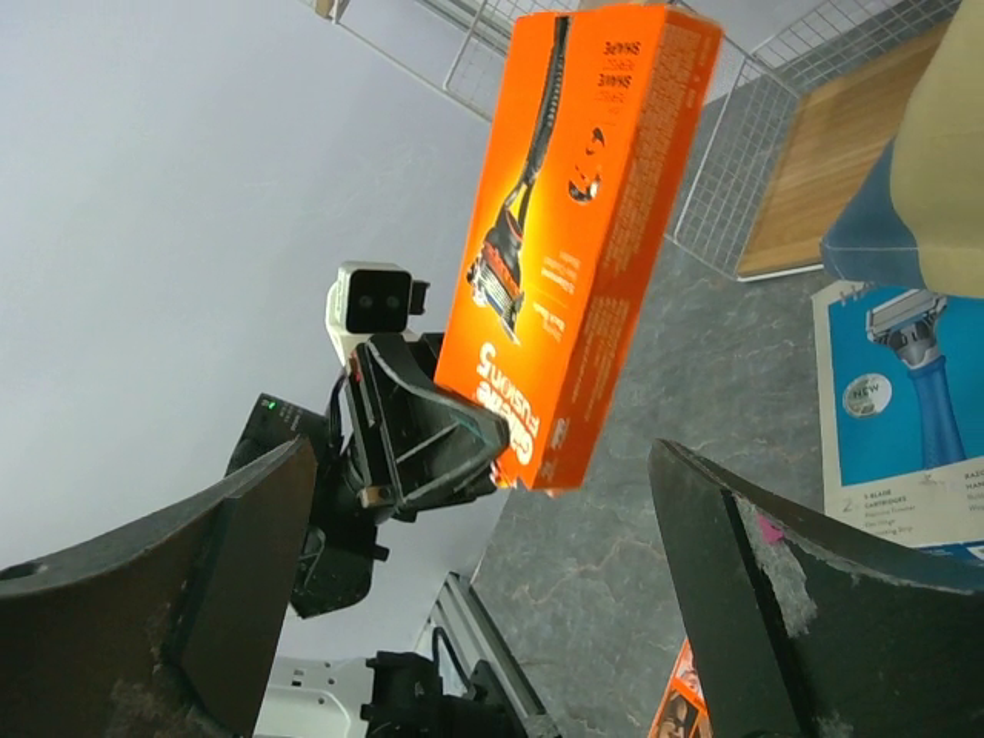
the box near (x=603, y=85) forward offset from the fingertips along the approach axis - 12.4 centimetres.
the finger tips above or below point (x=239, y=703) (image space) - Above.
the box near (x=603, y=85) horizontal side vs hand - Right.
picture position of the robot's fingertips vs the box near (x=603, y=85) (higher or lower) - Lower.
